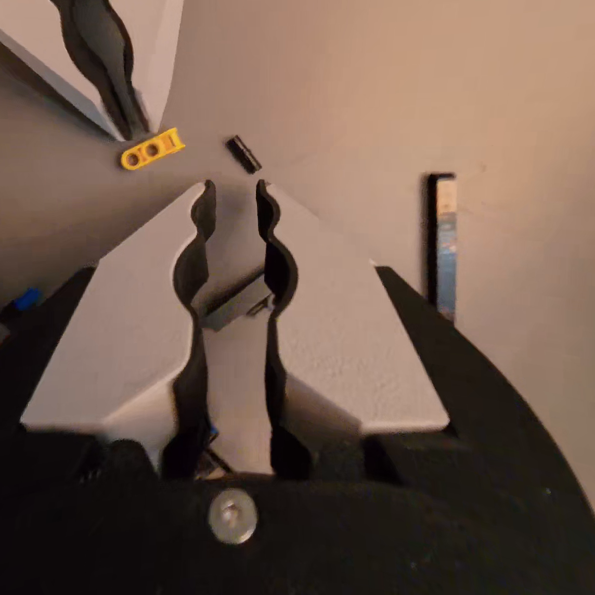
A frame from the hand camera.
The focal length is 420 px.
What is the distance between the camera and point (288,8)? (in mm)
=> 144mm
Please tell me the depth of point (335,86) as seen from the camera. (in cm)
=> 15.5cm
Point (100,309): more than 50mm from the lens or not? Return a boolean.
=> True
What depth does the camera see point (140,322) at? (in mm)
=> 78mm
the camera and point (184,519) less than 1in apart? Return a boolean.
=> False
